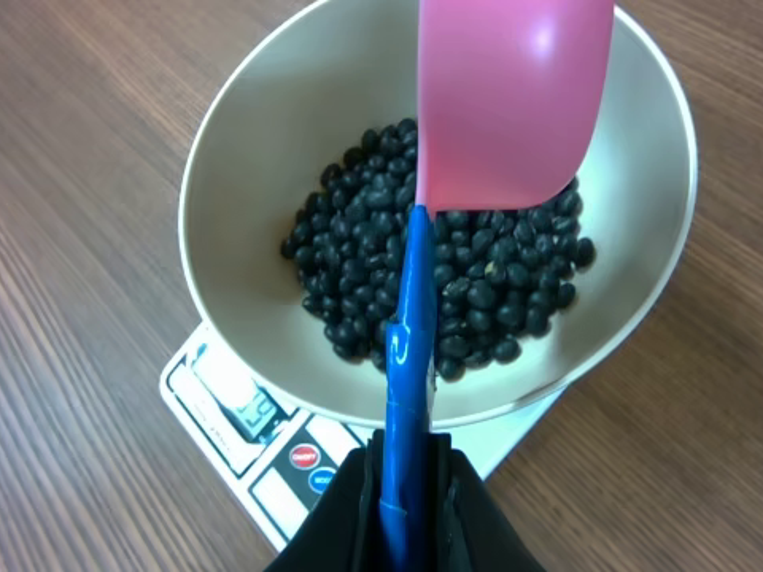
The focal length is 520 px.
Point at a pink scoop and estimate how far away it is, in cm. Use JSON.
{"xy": [512, 53], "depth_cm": 10.1}
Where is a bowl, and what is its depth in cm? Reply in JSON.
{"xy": [321, 86], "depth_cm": 21.9}
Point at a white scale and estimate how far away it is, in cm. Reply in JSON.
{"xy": [275, 447], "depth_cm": 23.5}
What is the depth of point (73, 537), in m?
0.266
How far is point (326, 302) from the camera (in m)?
0.215
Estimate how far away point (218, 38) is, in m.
0.352
